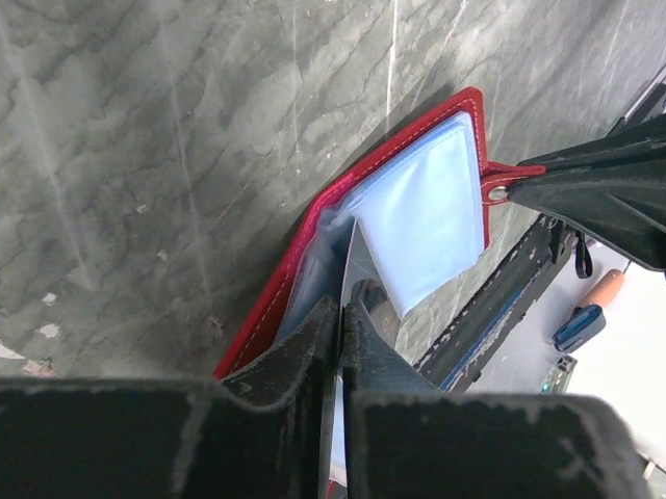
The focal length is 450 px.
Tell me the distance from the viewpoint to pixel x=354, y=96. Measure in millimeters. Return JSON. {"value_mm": 143}
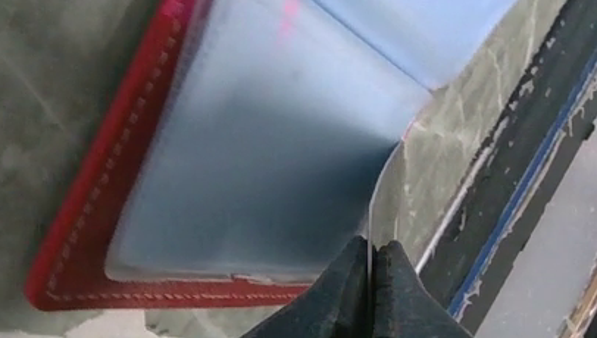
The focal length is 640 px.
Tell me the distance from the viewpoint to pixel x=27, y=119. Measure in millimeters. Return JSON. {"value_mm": 113}
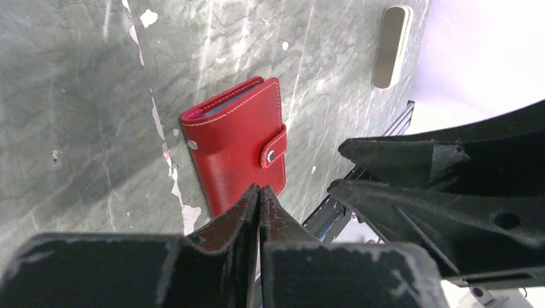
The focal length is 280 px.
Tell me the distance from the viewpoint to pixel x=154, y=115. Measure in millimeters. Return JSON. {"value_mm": 146}
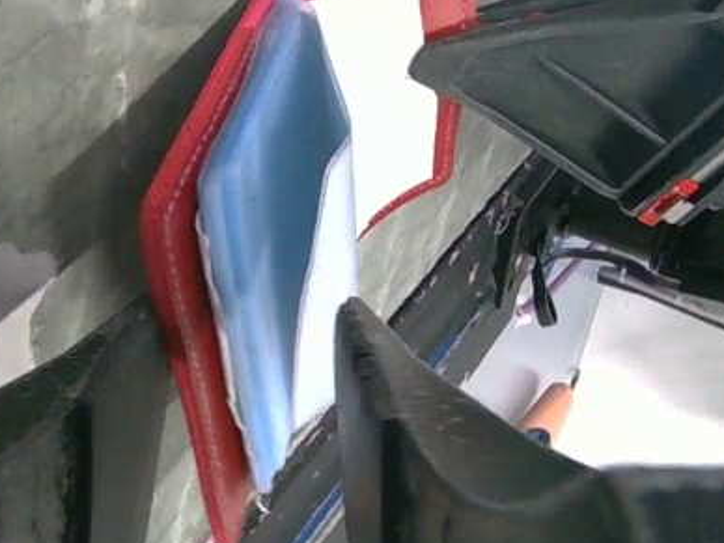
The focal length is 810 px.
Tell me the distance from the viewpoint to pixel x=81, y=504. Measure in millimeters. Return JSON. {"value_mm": 81}
